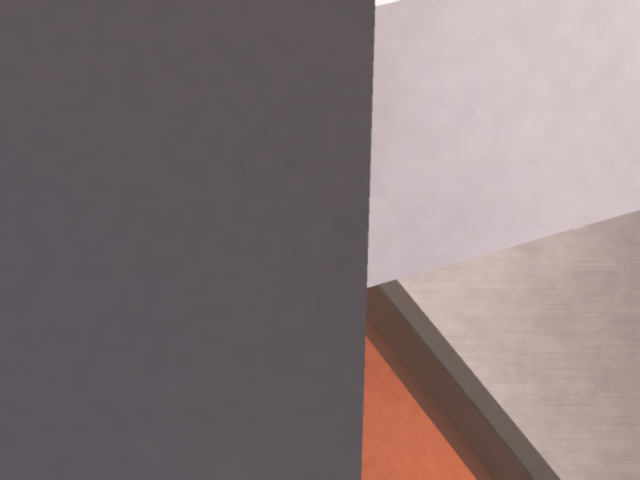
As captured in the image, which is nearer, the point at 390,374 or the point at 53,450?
the point at 53,450

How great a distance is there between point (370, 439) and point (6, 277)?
47.1 centimetres

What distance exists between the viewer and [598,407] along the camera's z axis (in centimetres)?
120.3

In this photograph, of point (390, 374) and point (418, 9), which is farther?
point (390, 374)

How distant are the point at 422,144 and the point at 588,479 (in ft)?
1.598

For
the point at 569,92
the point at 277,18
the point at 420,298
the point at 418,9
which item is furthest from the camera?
the point at 420,298

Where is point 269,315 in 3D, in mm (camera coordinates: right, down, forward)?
(-17, 26, 690)

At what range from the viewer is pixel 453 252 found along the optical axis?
2.453 feet

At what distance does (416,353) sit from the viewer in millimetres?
1008

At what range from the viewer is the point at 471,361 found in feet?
4.054

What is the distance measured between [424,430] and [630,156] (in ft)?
0.920

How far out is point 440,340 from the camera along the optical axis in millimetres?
998

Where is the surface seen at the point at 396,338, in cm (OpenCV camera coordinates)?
(3.9, 5.0, 102.8)

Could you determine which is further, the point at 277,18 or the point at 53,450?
the point at 53,450

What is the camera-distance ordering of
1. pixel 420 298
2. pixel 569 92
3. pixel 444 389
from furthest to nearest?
pixel 420 298
pixel 444 389
pixel 569 92

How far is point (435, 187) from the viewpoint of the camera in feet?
2.381

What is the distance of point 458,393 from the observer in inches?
38.29

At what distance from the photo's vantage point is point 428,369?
999 mm

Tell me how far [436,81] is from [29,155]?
15.8cm

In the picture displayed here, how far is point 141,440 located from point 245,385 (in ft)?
0.133

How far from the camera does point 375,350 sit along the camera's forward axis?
1037 millimetres

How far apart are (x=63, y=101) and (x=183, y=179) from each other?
2.13 inches

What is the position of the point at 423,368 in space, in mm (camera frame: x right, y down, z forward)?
(51, 64, 1005)
